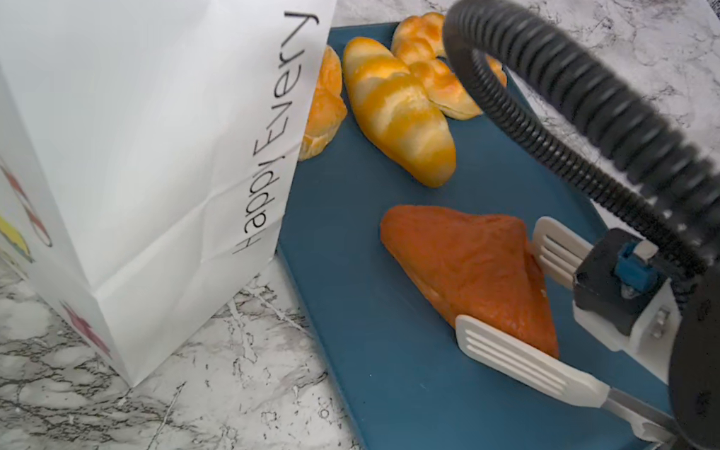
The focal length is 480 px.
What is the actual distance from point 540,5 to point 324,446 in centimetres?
50.9

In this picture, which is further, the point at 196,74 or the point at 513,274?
the point at 513,274

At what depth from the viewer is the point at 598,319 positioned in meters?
0.211

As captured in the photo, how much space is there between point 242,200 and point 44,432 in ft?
0.497

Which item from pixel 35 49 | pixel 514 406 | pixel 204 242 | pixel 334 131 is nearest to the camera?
pixel 35 49

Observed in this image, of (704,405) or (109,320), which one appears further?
(109,320)

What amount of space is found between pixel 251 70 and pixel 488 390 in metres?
0.236

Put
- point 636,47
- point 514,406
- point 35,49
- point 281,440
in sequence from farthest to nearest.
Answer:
point 636,47 → point 514,406 → point 281,440 → point 35,49

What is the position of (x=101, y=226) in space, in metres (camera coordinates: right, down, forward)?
(-0.078, 0.002, 0.144)

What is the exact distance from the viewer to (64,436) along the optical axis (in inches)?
9.04

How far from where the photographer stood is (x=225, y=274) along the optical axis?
0.866ft

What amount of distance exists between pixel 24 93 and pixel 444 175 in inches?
11.40

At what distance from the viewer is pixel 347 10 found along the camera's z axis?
46.4 cm

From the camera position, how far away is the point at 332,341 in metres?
0.290

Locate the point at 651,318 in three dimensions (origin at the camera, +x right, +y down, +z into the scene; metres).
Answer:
(0.118, 0.036, 0.187)

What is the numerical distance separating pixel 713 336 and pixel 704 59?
64.9 cm

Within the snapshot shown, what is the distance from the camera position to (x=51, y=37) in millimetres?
98

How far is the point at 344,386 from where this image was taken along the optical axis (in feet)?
0.910

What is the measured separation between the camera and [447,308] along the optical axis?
30.0 cm

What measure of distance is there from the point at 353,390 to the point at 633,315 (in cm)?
15.7

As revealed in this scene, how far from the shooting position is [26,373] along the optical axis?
9.44 inches

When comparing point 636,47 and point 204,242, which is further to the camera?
point 636,47

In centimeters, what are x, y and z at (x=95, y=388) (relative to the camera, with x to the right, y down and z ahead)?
(-14.2, 8.3, 24.5)
